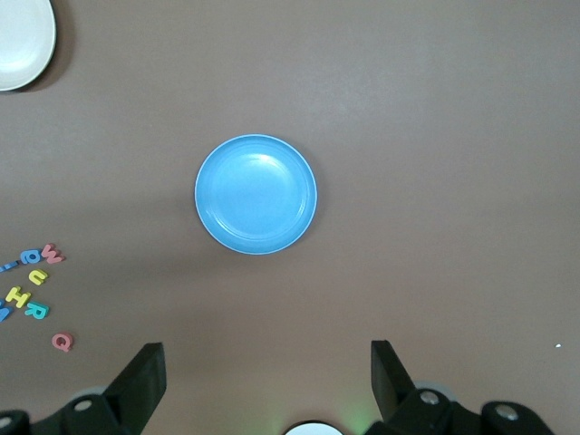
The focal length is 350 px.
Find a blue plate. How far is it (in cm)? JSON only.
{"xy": [256, 195], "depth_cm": 58.8}
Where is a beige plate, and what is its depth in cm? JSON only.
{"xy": [19, 41], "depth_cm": 52.7}
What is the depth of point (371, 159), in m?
0.583
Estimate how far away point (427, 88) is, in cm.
55.8
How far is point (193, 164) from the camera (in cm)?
58.0
